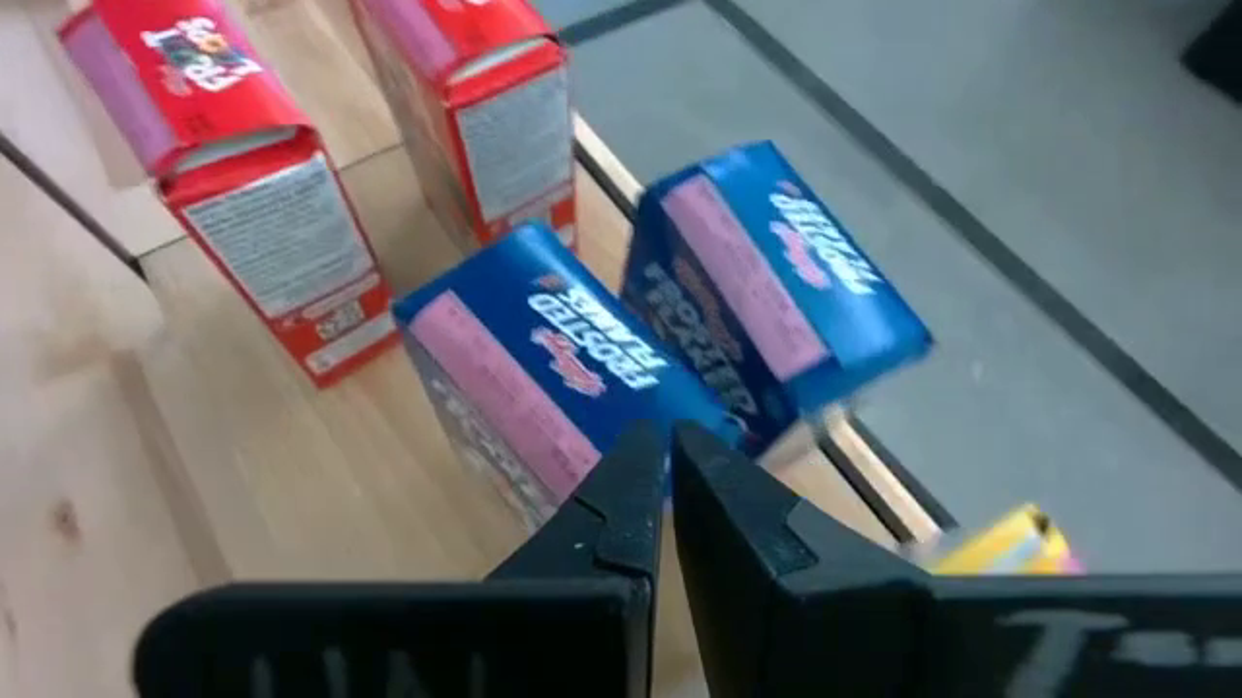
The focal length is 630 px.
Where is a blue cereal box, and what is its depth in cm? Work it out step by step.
Location: (761, 293)
Endpoints: (664, 178), (841, 396)
Span in the image = sqrt((841 - 664)^2 + (396 - 178)^2) = 281 px
Real span: about 6.7 cm
Depth = focal length * real span / span in the image = 630 * 6.7 / 281 = 15.0 cm
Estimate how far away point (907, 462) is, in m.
1.180
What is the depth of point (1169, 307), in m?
1.391
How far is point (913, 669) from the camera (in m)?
0.036
